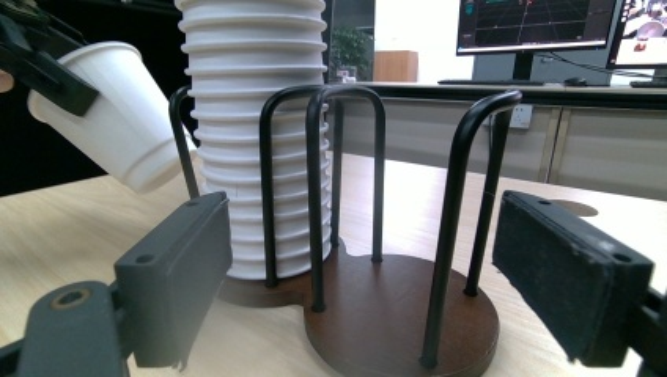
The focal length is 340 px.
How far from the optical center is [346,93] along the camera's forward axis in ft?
0.618

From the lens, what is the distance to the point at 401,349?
0.163 m

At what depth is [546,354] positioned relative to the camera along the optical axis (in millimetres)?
172

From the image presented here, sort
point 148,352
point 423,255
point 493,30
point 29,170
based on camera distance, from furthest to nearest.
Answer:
point 493,30 → point 29,170 → point 423,255 → point 148,352

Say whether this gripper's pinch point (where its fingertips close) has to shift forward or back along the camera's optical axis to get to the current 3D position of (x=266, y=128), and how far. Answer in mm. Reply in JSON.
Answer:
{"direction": "forward", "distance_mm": 66}

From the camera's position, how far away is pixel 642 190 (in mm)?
1162

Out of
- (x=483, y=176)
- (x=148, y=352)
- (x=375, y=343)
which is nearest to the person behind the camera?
(x=148, y=352)

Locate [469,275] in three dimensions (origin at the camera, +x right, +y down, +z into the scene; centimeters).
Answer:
(8.0, 5.1, 19.9)

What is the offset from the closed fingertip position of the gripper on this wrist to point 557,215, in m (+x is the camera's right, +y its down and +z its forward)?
(0.046, 0.000, -0.030)

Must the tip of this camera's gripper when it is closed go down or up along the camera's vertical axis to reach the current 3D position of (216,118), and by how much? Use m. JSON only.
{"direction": "up", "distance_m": 0.044}

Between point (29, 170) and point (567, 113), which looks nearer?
point (29, 170)

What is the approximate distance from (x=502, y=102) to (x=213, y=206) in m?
0.104

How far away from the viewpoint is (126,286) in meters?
0.062

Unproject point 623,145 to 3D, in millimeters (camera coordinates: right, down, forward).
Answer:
(996, -147, 1162)

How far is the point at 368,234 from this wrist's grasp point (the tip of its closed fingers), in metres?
0.202

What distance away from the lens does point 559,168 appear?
1.298 meters

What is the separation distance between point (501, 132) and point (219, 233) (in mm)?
138

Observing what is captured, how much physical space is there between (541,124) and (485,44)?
1.870 feet

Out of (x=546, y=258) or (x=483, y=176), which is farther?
(x=483, y=176)

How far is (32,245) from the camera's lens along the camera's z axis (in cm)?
29.0

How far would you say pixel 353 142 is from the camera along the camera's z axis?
1774 mm

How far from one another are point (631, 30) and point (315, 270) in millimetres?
1739

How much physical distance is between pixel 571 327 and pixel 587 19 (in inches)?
71.36

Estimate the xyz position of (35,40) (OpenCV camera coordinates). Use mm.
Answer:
(-233, -116, 267)

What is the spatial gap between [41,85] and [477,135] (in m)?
1.466

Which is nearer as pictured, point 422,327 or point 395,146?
point 422,327

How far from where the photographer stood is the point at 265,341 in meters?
0.182
